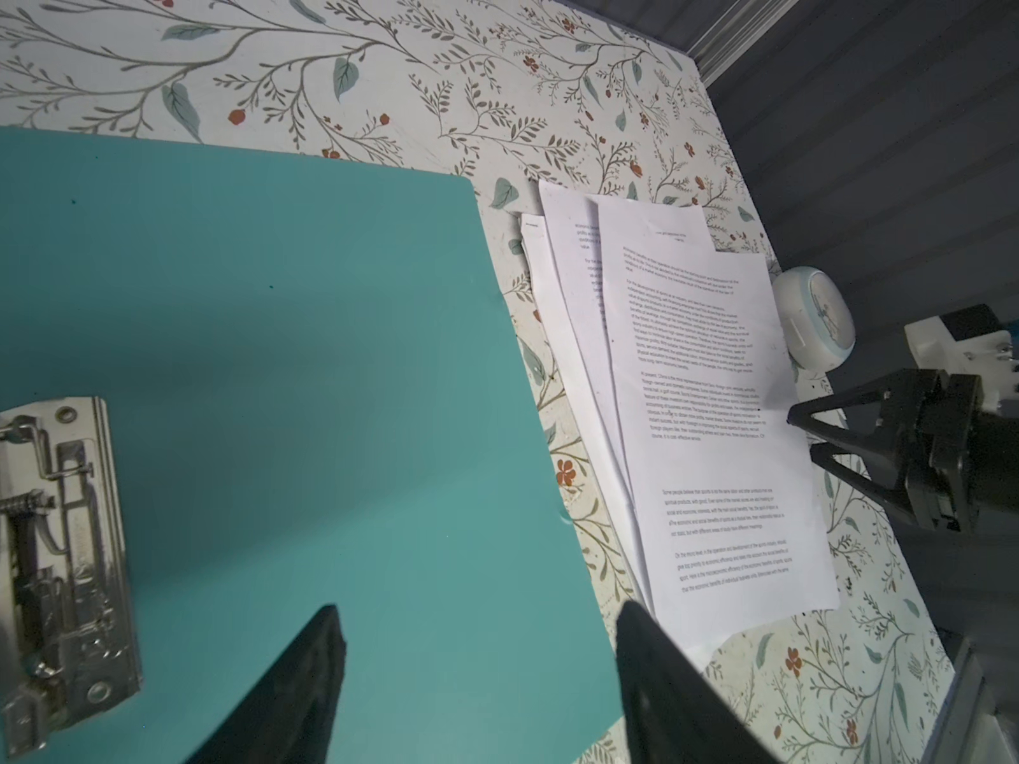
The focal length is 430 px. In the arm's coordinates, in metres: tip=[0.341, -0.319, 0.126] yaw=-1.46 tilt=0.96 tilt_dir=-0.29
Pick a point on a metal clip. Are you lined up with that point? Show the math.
Metal clip: pixel (46, 539)
Where the gripper would land if lowered straight down: (348, 602)
Error right in the picture: about -0.101 m
Error up in the picture: about 0.021 m
Picture right, in the arm's axes = (cos(yaw), sin(yaw)) = (cos(-1.46), sin(-1.46)) = (0.111, -0.994)
Picture up, in the arm's axes = (-sin(yaw), cos(yaw)) = (0.994, 0.111)
Move = error right * picture right + error up * picture up = -0.101 * (0.111, -0.994) + 0.021 * (0.994, 0.111) = (0.010, 0.103) m
New position = tip + move = (0.341, -0.319) + (0.010, 0.103) = (0.351, -0.216) m
Length of the move = sqrt(0.010^2 + 0.103^2) = 0.103 m
Lined up (within 0.02 m)? 0.103 >= 0.02, so no
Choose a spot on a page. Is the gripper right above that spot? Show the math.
Page: pixel (717, 454)
Where the gripper would land if lowered straight down: (348, 602)
Error right in the picture: about 0.281 m
Error up in the picture: about 0.087 m
Picture right, in the arm's axes = (cos(yaw), sin(yaw)) = (cos(-1.46), sin(-1.46)) = (0.111, -0.994)
Picture up, in the arm's axes = (-sin(yaw), cos(yaw)) = (0.994, 0.111)
Move = error right * picture right + error up * picture up = 0.281 * (0.111, -0.994) + 0.087 * (0.994, 0.111) = (0.118, -0.270) m
New position = tip + move = (0.341, -0.319) + (0.118, -0.270) = (0.459, -0.589) m
Length of the move = sqrt(0.118^2 + (-0.270)^2) = 0.295 m
Lined up (within 0.02 m)? 0.295 >= 0.02, so no
